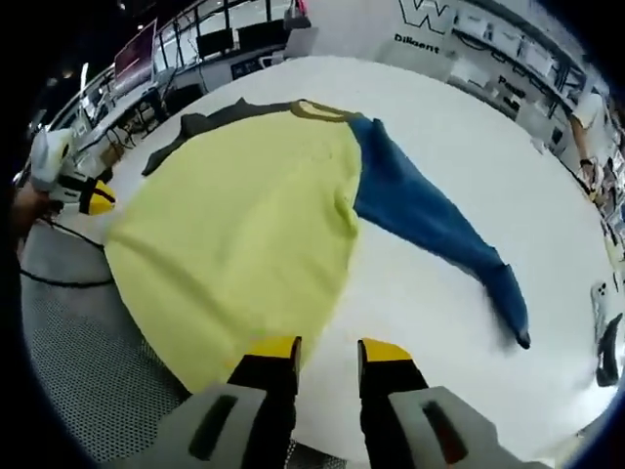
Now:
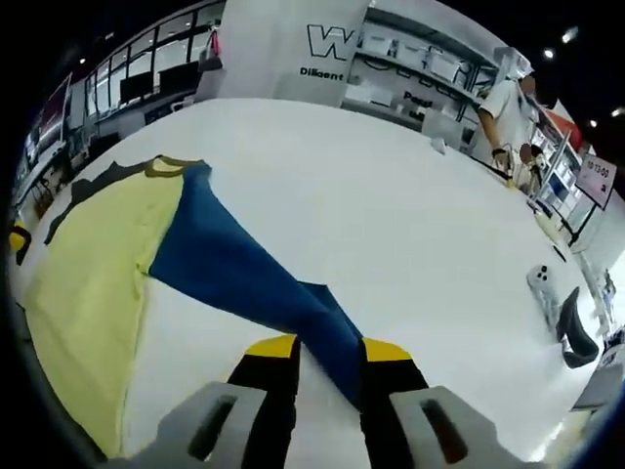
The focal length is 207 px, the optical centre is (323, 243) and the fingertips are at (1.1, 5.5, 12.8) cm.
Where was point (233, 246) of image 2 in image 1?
[434, 197]
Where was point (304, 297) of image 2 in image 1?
[489, 251]
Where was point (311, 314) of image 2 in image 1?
[495, 264]
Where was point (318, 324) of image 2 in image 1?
[499, 274]
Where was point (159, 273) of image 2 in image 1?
[367, 211]
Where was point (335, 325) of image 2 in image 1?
[508, 278]
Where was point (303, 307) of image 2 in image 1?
[490, 258]
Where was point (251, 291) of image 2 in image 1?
[452, 238]
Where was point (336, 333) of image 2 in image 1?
[508, 285]
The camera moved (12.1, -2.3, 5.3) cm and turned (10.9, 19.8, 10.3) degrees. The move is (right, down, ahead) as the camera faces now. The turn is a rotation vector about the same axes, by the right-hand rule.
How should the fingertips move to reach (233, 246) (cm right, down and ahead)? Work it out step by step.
In image 1: (434, 197)
Lens distortion: too large to triangulate
Estimated depth ≈ 17.7 cm
Right of the camera ≈ -8.3 cm
Down from the camera ≈ 0.3 cm
From the fingertips = (right, down, depth) − fingertips = (-8.3, 0.3, 17.7) − (1.1, 5.5, 12.8) = (-9.4, -5.2, 4.9) cm
If I closed now, would that point be between the fingertips? no
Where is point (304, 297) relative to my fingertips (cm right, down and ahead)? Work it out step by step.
In image 1: (489, 251)
Lens distortion: too large to triangulate
Estimated depth ≈ 15.4 cm
Right of the camera = (x − centre x) × depth / focal length = (304 − 323) × 15.4 / 207 = -1.4 cm
Down from the camera = (y − centre y) × depth / focal length = (297 − 243) × 15.4 / 207 = 4.0 cm
From the fingertips = (right, down, depth) − fingertips = (-1.4, 4.0, 15.4) − (1.1, 5.5, 12.8) = (-2.5, -1.5, 2.6) cm
If I closed now, would that point be between the fingertips? no
